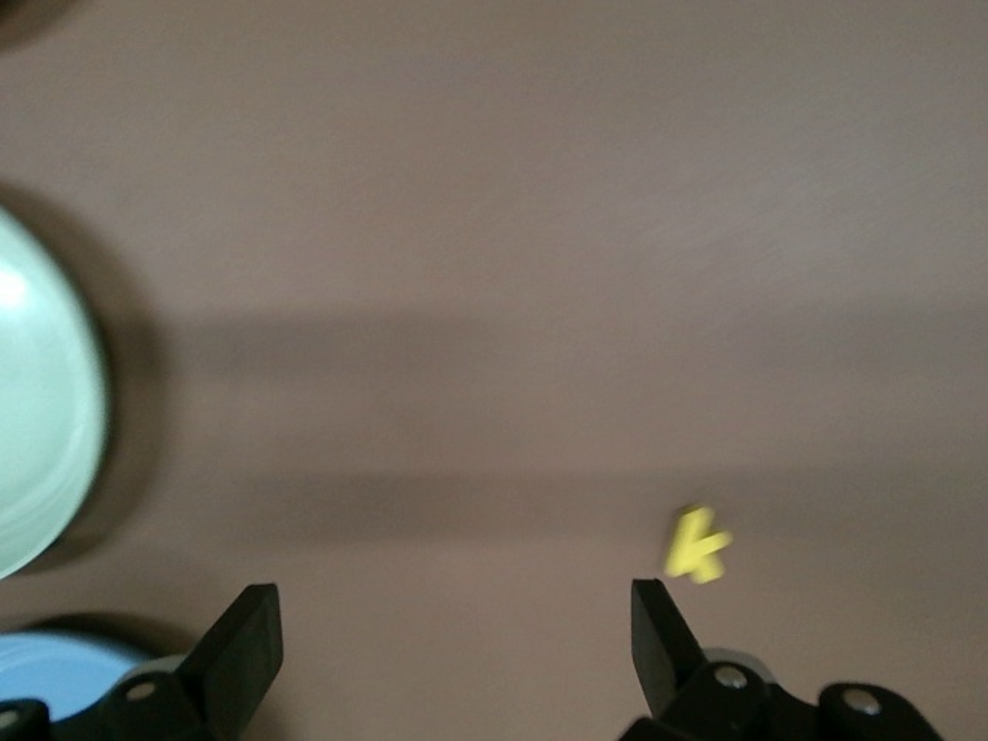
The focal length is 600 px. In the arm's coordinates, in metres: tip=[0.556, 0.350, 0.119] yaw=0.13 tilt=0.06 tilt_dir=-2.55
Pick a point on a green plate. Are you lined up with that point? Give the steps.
Green plate: at (53, 371)
Going straight down, the gripper lands at: (485, 460)
Error right in the image ~ -0.204 m
Error up in the image ~ 0.047 m
Image right, in the arm's axes = (cos(yaw), sin(yaw)) = (cos(0.13), sin(0.13)) = (0.992, 0.130)
Image up, in the arm's axes = (-sin(yaw), cos(yaw)) = (-0.130, 0.992)
Move = error right * image right + error up * image up = -0.204 * (0.992, 0.130) + 0.047 * (-0.130, 0.992) = (-0.208, 0.020) m
Goal = tip + move = (0.556, 0.350) + (-0.208, 0.020) = (0.348, 0.370) m
Distance to move = sqrt((-0.208)**2 + 0.020**2) = 0.209 m
Lined up (within 0.02 m)? 0.209 >= 0.02, so no
